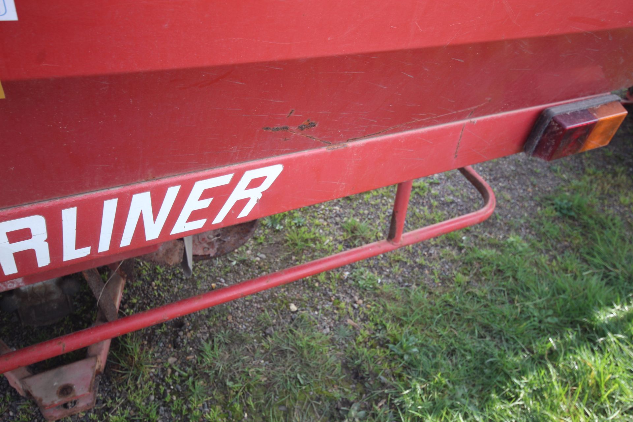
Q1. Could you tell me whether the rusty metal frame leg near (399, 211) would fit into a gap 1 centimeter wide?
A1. No

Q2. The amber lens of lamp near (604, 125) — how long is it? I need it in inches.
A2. 4.9 inches

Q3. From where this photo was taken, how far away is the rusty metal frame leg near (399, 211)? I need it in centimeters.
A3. 120.3 centimeters

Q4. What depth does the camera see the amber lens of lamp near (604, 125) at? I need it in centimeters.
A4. 117.8 centimeters

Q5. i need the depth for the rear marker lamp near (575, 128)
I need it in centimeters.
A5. 113.3 centimeters

